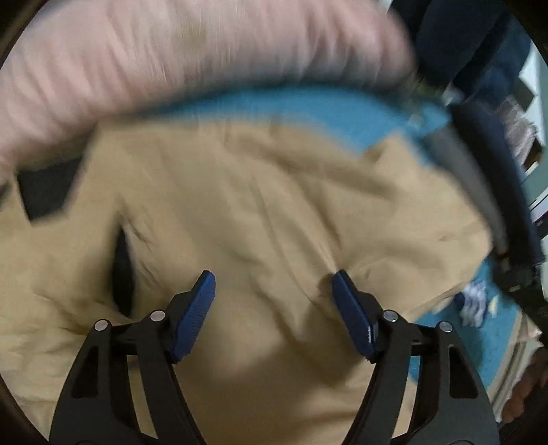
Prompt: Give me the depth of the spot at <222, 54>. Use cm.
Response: ~15.2cm

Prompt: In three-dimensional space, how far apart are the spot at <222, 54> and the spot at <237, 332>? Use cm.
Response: ~22.8cm

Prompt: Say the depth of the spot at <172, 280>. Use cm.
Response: ~10.8cm

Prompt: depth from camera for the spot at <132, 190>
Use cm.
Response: ~12.7cm

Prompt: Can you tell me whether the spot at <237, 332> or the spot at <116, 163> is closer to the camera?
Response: the spot at <237, 332>

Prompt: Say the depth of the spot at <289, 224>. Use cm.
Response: ~11.8cm

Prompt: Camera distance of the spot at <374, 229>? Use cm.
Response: ~11.7cm

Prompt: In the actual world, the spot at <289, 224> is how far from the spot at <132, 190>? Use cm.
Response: ~11.4cm

